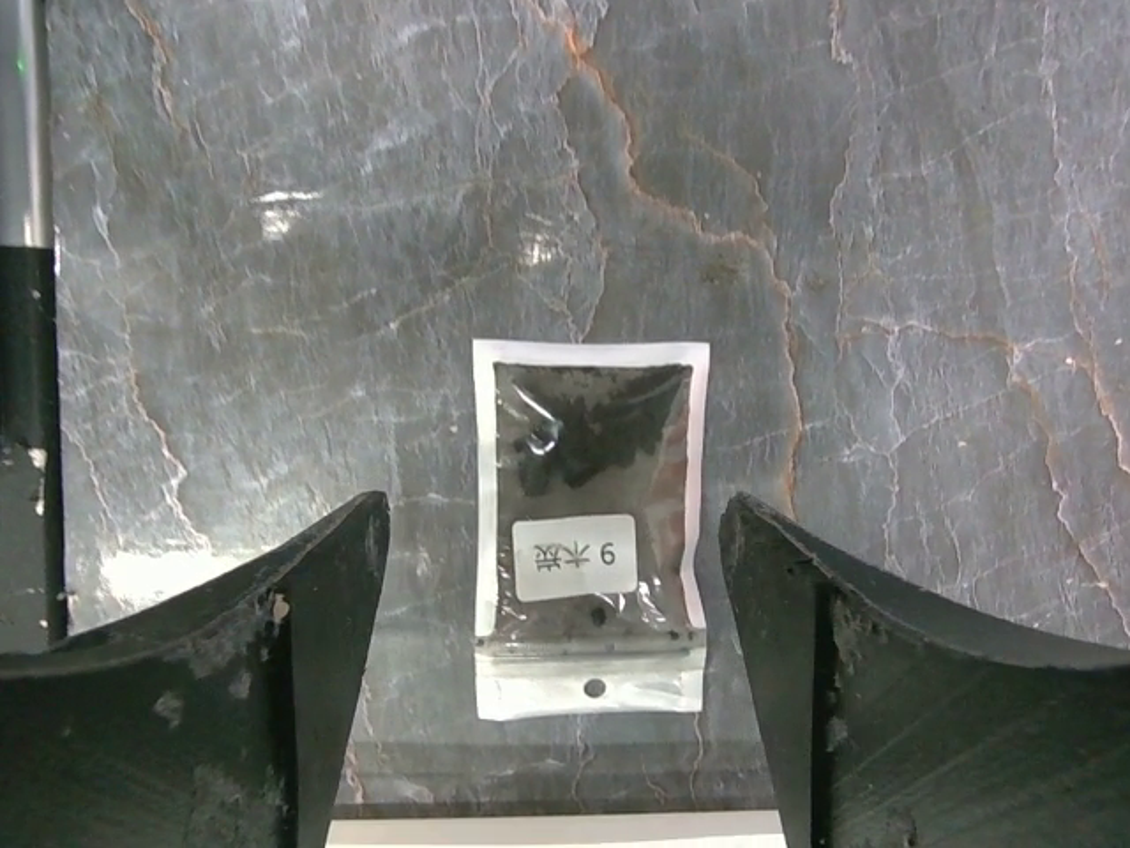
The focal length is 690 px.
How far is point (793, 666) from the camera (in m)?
0.108
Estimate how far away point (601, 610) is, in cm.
17.9
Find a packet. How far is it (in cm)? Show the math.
Location: (590, 622)
Edges: (591, 345), (591, 712)
Size in pixels = 712 − 345 = 367 px
Real size ≈ 9.6 cm
Distance = focal length × real size ÷ size in pixels = 690 × 9.6 ÷ 367 = 18.0 cm
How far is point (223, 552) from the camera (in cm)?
17.0
